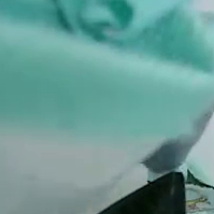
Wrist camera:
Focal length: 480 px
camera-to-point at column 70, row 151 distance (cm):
21.3
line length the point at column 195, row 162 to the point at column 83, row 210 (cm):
5.3
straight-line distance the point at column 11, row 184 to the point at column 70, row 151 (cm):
2.7
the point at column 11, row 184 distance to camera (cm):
20.5
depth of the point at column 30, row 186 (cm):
20.4
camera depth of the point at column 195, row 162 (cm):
21.5
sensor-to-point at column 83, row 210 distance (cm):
19.7
